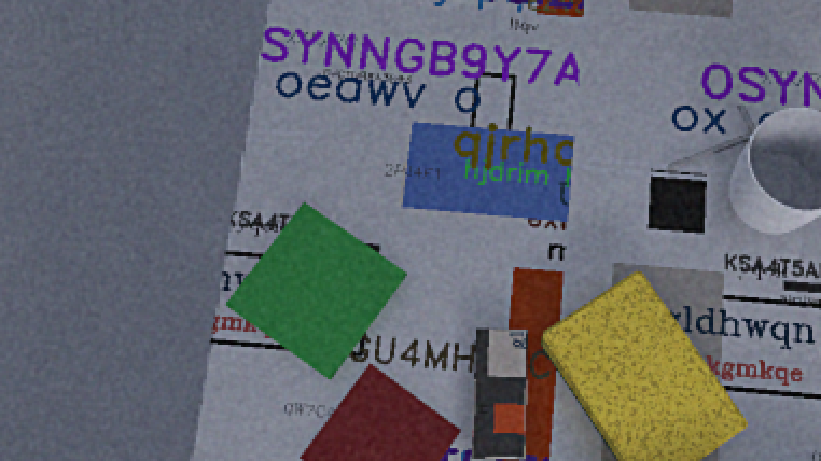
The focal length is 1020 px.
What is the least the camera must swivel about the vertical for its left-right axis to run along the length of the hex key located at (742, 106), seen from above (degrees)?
21
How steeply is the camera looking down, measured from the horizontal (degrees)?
75
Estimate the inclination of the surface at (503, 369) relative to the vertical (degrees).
90
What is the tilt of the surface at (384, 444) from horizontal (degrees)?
0
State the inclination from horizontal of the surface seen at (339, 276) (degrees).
0
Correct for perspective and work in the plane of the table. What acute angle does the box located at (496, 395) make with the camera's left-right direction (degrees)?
87
